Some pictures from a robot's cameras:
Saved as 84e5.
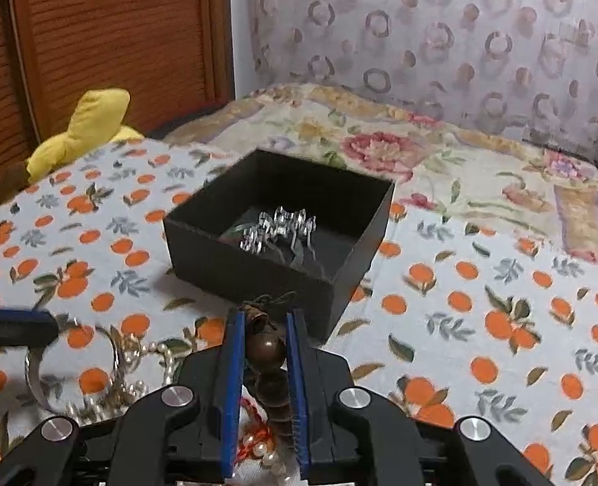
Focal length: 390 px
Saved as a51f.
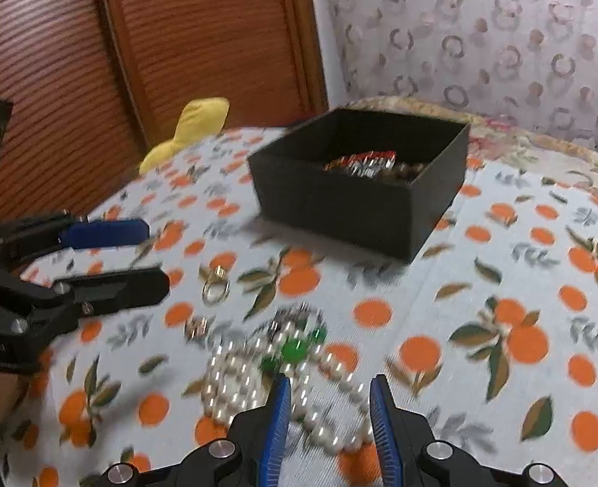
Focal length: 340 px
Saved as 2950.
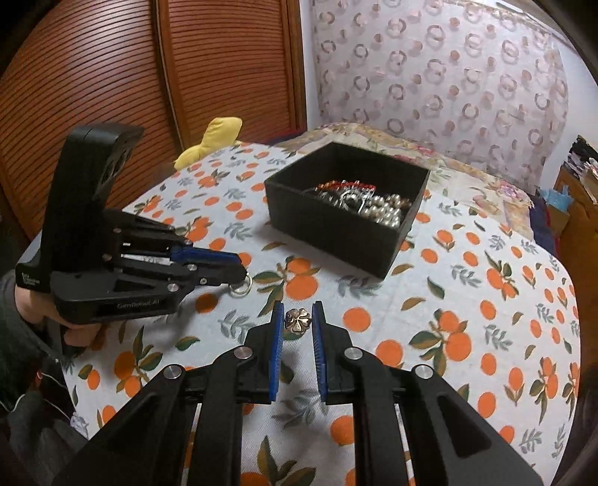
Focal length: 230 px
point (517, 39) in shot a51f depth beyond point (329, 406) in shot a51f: 1.20 m.
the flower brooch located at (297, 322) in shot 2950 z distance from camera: 0.13 m.
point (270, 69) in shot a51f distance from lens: 1.16 m.
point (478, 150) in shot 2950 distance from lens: 1.33 m.
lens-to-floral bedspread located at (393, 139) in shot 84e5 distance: 1.21 m.
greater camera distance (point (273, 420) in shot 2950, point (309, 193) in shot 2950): Point (309, 193) in shot 2950.
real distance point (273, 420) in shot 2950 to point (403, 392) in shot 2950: 0.10 m.
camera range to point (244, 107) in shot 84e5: 1.26 m.
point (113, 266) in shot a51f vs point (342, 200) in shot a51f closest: Point (342, 200) in shot a51f.
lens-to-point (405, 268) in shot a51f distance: 0.20 m.
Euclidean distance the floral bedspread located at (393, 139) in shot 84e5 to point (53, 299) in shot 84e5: 1.14 m.
